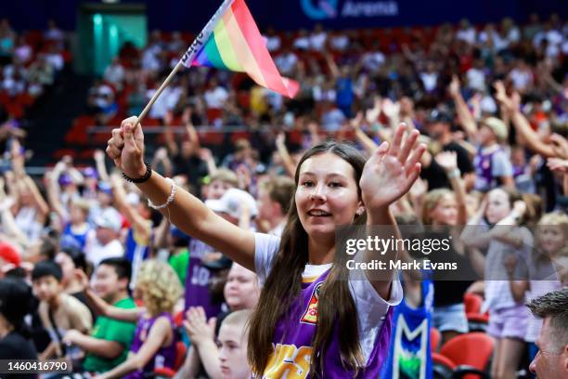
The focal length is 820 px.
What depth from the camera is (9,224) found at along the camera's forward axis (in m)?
8.59

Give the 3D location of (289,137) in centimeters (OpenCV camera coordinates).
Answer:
(9, -93, 1488)

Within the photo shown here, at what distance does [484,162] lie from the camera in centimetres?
794

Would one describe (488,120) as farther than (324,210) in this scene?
Yes

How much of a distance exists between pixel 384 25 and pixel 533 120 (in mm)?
9860

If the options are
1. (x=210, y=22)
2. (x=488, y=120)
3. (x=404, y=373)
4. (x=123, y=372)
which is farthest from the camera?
(x=488, y=120)

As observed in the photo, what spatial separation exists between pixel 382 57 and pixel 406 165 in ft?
54.7

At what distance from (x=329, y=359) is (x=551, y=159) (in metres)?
2.00

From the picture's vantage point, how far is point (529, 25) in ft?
58.9

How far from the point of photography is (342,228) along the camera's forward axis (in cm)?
247

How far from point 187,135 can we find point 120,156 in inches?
474

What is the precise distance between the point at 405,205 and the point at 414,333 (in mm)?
2295

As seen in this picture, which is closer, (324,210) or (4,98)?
(324,210)

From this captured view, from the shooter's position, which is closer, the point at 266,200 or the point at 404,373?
the point at 404,373

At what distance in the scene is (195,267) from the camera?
5.36 metres

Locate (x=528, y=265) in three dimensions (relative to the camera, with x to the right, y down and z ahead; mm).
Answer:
(1193, 369, 4000)

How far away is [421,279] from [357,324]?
1165 mm

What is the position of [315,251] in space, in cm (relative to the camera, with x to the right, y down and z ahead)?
(10, 19, 258)

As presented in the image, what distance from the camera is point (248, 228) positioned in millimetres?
5105

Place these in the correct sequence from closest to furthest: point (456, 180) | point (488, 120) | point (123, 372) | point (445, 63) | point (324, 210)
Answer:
1. point (324, 210)
2. point (123, 372)
3. point (456, 180)
4. point (488, 120)
5. point (445, 63)

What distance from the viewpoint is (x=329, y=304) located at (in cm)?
234

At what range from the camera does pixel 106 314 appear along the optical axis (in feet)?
16.4

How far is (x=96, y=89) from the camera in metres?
19.1
